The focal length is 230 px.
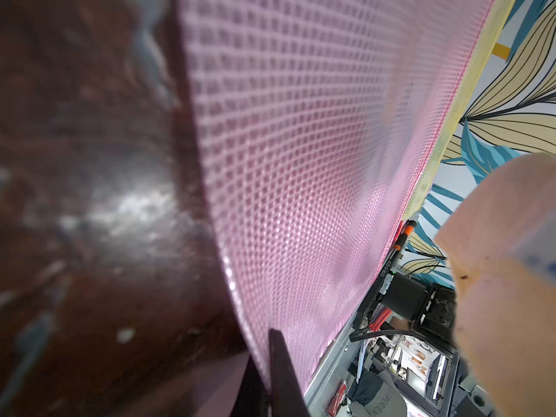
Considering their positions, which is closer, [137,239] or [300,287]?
[137,239]

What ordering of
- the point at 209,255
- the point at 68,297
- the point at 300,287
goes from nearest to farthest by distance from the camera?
1. the point at 68,297
2. the point at 209,255
3. the point at 300,287

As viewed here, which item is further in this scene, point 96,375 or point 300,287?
point 300,287

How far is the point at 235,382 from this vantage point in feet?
0.301

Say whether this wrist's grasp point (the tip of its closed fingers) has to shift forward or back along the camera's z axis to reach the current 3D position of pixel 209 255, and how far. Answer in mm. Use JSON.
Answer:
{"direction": "back", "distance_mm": 43}

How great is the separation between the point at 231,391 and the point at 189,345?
46 millimetres

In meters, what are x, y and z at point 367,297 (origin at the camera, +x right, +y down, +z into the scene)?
(0.142, 0.134, 0.382)

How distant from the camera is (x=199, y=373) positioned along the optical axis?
0.226 ft

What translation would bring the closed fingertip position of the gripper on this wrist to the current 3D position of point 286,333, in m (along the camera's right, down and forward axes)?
(0.008, 0.003, 0.010)

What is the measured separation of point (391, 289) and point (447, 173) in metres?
0.351

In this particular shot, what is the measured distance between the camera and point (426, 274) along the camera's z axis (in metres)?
0.735

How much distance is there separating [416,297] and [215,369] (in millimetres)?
426

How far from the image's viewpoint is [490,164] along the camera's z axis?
0.530 m

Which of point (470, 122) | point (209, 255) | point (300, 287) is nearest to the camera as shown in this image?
point (209, 255)

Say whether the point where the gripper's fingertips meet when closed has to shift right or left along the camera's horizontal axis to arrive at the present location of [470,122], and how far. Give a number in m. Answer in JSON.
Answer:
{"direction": "right", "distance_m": 0.418}

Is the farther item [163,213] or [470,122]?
[470,122]

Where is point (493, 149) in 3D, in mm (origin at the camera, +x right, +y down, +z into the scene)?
(457, -117, 516)

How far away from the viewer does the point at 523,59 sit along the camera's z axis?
0.439 m

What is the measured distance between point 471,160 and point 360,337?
0.454m

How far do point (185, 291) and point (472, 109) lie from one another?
0.665 metres

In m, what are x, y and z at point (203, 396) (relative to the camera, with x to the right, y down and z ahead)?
(-0.025, 0.058, 0.076)

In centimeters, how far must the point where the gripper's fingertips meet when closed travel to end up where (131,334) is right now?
6.3

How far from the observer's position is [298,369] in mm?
138

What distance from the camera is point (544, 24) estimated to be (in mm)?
410

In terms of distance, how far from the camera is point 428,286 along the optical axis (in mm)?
418

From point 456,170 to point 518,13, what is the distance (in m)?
0.279

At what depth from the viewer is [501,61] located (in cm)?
45.7
